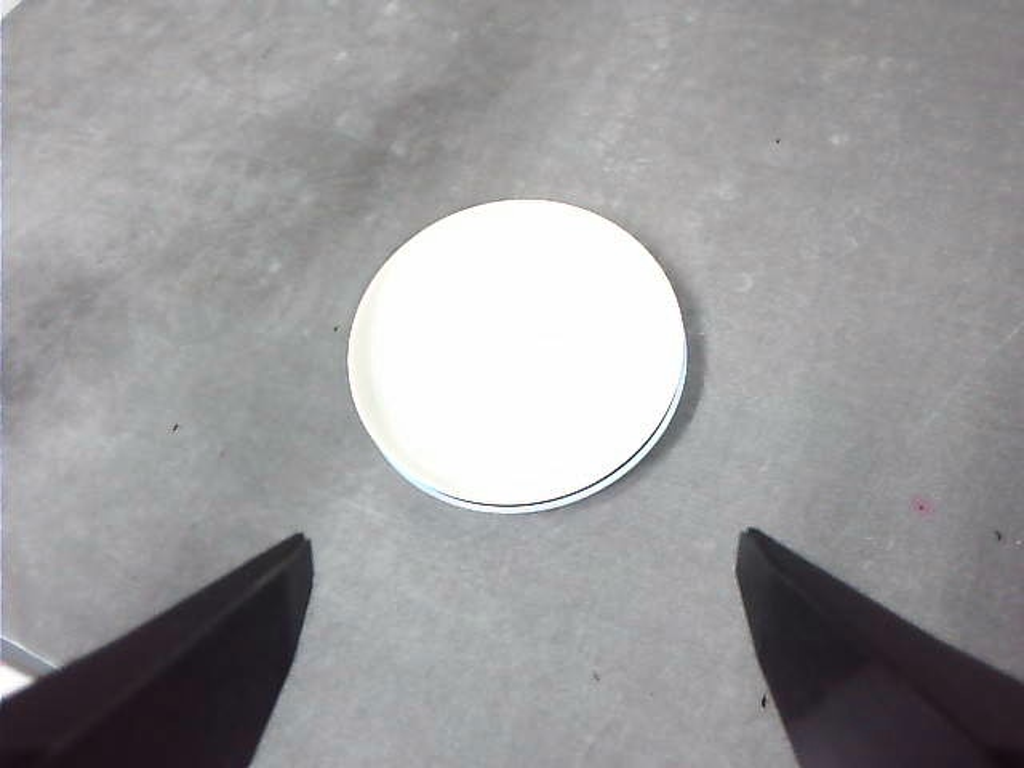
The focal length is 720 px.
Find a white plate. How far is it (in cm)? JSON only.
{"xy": [517, 343], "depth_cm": 46.4}
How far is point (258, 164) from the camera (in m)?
0.59
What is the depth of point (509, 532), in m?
0.41
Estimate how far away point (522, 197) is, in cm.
52.9
